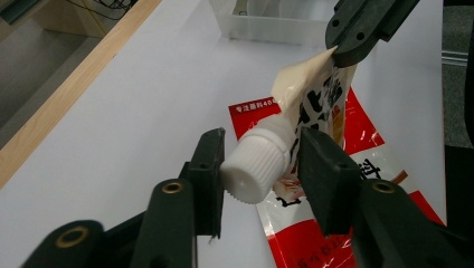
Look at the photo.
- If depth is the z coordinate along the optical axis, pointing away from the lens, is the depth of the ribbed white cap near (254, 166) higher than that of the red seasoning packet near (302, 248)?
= no
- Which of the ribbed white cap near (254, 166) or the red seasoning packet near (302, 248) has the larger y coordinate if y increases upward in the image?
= the ribbed white cap
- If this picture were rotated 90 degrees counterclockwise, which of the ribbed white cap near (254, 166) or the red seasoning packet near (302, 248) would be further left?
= the ribbed white cap
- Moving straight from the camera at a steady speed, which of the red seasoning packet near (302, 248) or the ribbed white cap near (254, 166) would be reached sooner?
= the ribbed white cap
